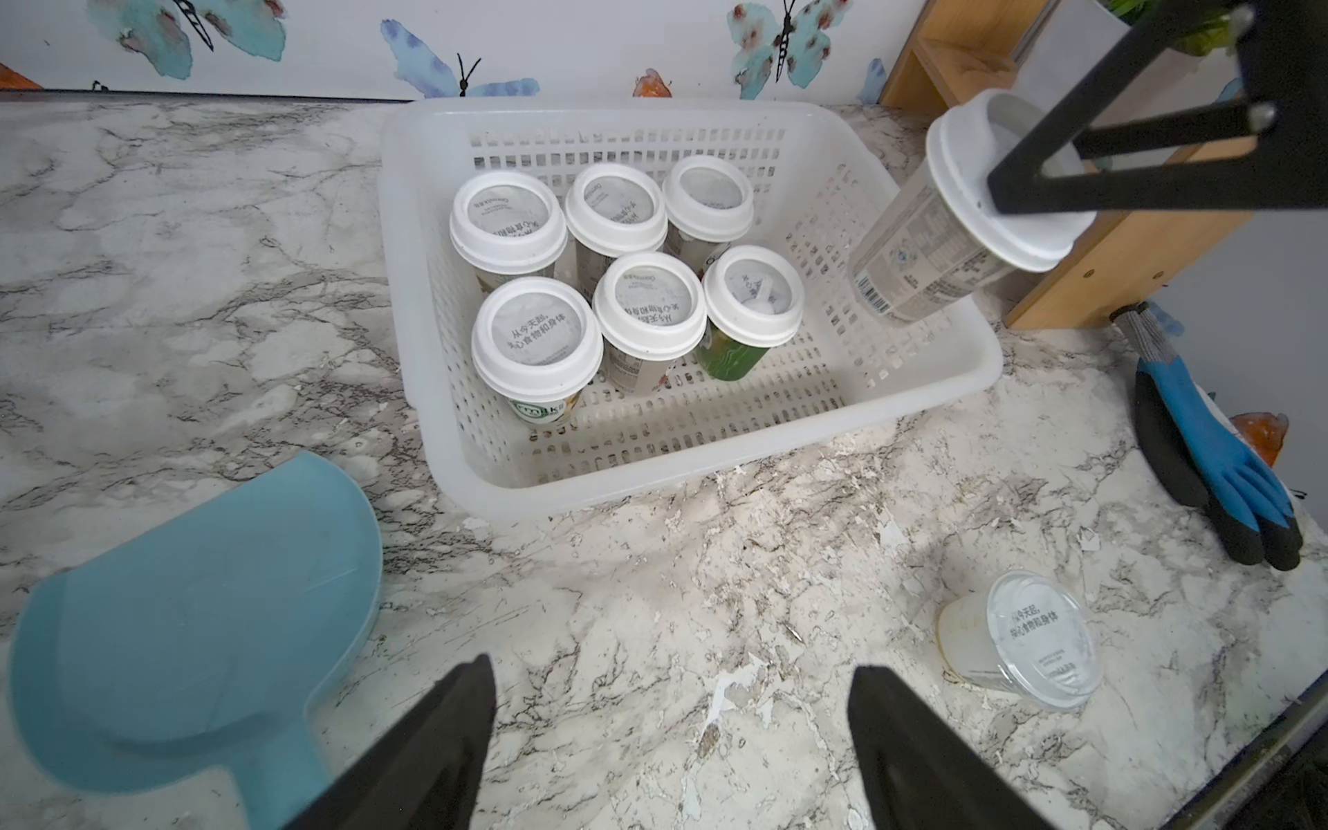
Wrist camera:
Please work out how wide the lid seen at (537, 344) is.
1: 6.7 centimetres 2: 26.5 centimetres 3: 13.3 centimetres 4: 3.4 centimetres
1
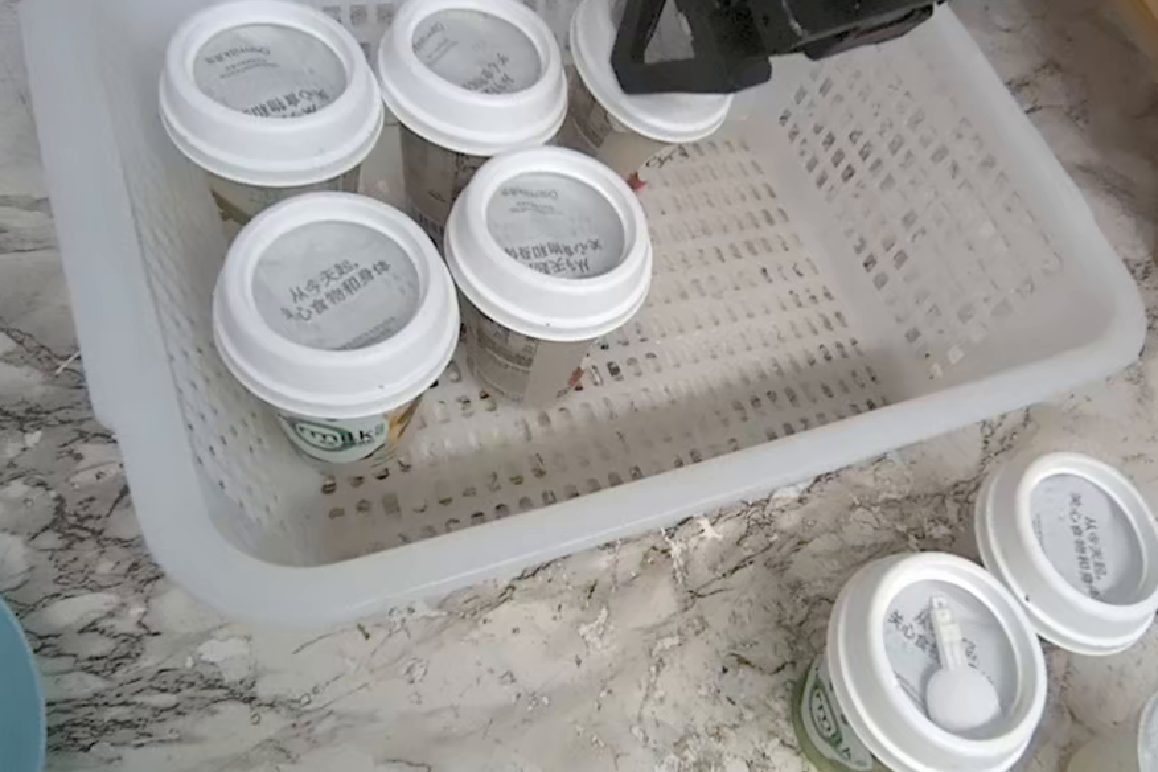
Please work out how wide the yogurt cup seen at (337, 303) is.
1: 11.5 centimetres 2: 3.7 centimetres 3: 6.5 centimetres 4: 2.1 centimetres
3
